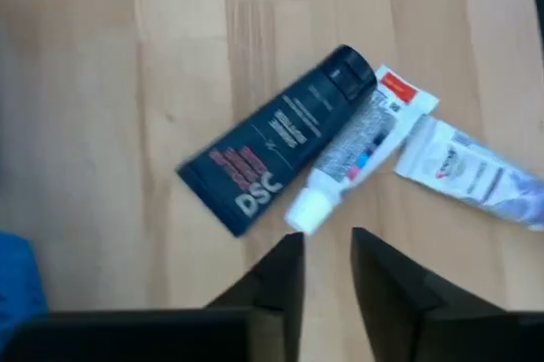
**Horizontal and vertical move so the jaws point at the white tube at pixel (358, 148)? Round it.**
0.02 metres right; 0.02 metres up

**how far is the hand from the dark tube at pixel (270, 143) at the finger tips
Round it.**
0.06 metres

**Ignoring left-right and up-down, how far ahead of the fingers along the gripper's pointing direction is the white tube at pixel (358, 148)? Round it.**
0.06 metres

